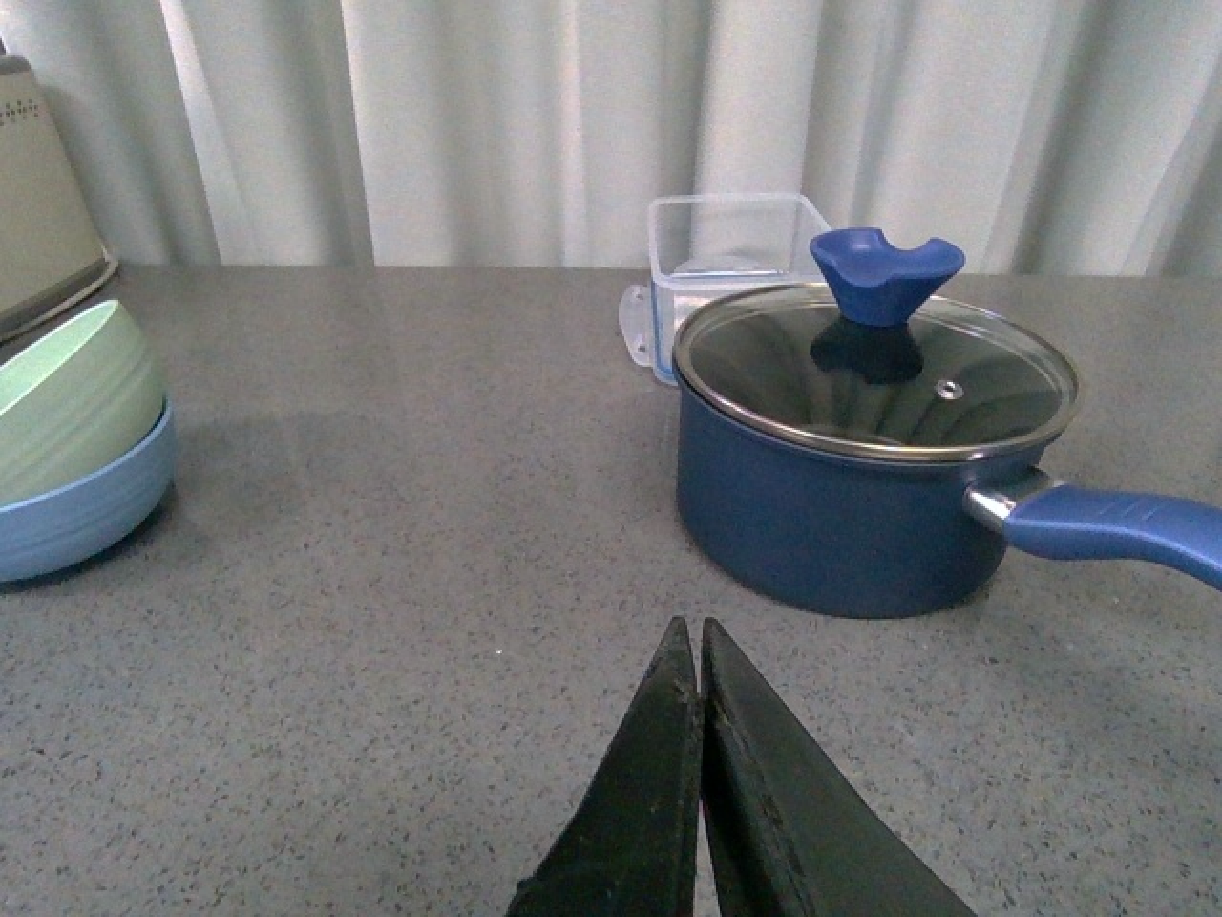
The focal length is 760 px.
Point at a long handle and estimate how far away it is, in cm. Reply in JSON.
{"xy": [1062, 520], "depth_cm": 24.7}
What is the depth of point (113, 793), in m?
0.25
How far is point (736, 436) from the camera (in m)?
0.30
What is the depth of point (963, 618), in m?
0.32
